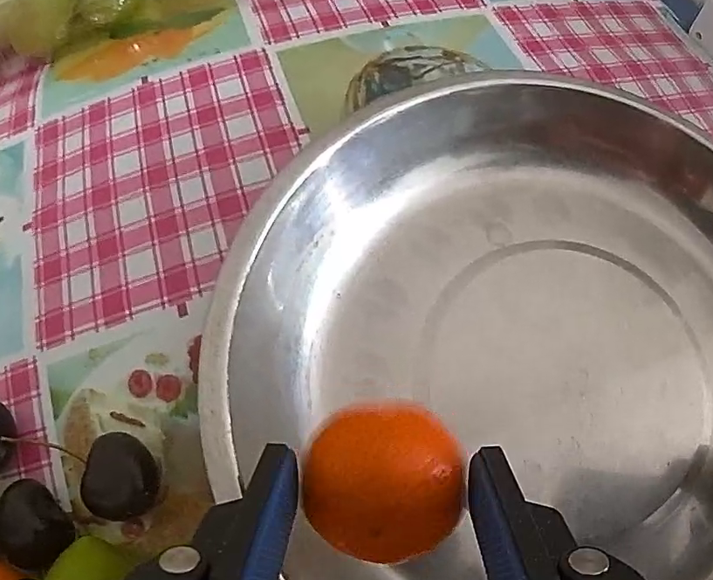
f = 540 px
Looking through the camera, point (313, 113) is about 8.8 in away.
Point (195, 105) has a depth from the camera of 8.9 in.
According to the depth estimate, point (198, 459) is 6.3 in from the camera.
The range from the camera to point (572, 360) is 6.8 in.
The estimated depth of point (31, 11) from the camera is 8.5 in.
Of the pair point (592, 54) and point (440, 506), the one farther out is point (592, 54).
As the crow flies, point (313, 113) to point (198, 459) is 5.8 in.
